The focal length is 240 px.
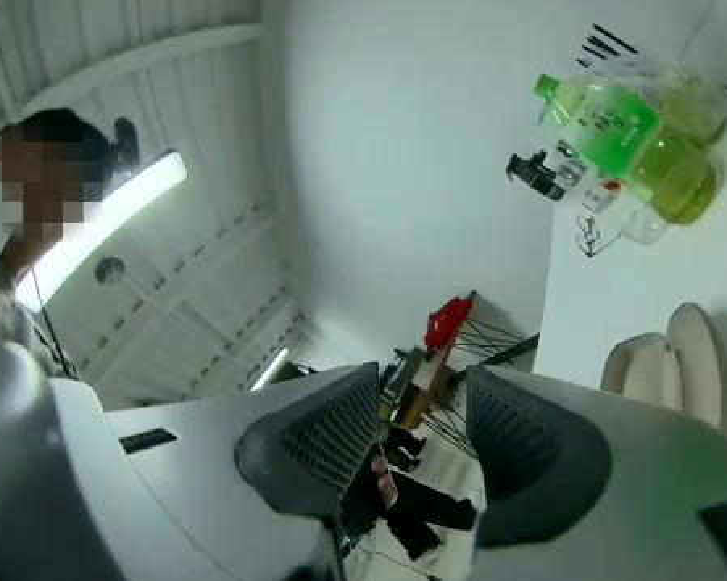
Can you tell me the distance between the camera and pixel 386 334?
3.051 metres

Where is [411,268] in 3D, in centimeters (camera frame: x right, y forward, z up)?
(37.0, 185.1, 16.4)

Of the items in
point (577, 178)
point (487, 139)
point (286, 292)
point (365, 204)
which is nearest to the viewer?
point (577, 178)

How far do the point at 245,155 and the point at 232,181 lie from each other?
0.830 ft

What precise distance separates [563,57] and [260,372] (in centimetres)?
538.6

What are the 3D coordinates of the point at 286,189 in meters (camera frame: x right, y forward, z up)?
(-0.740, 2.125, 0.894)

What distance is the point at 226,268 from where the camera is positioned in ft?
8.587

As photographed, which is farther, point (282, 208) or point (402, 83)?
point (282, 208)

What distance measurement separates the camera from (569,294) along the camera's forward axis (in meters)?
0.423

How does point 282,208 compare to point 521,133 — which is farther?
point 282,208

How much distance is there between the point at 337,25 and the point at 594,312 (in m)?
1.534

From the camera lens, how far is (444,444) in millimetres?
2274

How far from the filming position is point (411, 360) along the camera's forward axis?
2.913m

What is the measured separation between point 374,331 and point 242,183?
88.35 inches

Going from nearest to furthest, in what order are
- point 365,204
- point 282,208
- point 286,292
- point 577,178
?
point 577,178 < point 365,204 < point 282,208 < point 286,292

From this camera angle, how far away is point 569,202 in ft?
1.947

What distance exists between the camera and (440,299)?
1926mm

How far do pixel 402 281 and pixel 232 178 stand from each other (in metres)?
1.732

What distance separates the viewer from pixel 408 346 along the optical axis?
293.4 centimetres

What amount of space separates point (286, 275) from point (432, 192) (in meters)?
2.971

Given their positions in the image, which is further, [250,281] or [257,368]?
[257,368]

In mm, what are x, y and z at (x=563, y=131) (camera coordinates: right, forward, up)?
(253, 202, 201)

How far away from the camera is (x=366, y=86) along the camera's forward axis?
0.975 meters
